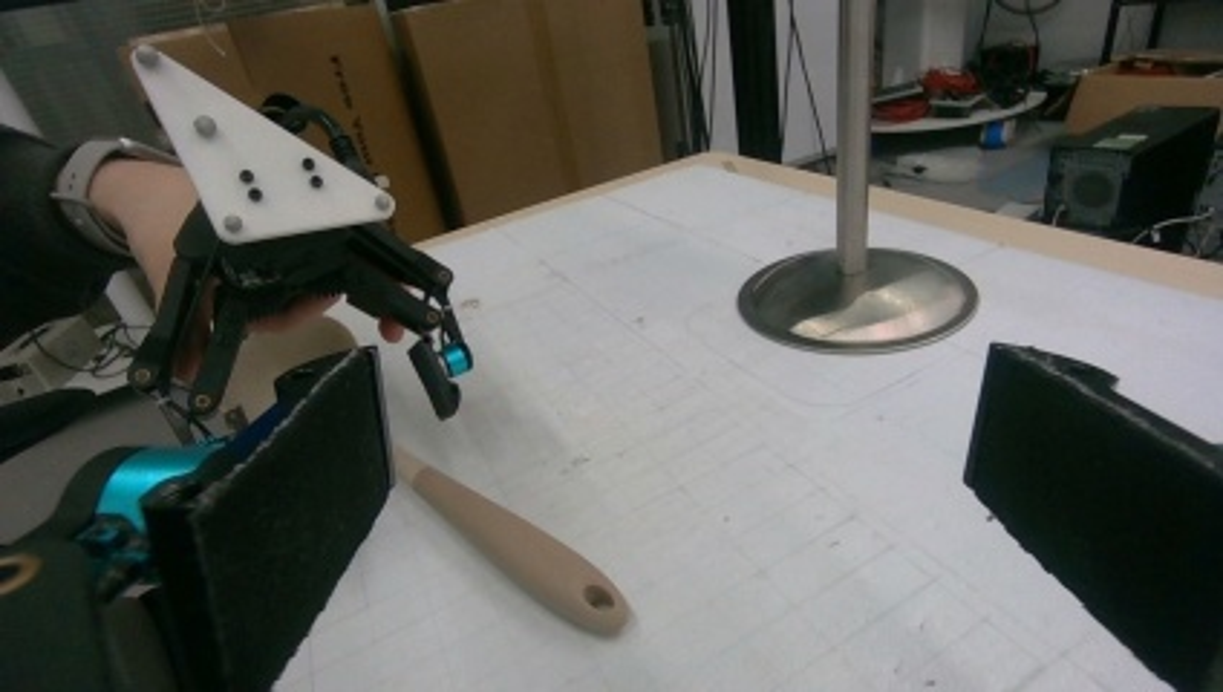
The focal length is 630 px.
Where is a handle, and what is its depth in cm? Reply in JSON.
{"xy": [537, 560], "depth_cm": 24.4}
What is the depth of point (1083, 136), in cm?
146.3
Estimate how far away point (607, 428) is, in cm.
33.7
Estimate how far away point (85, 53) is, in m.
2.21
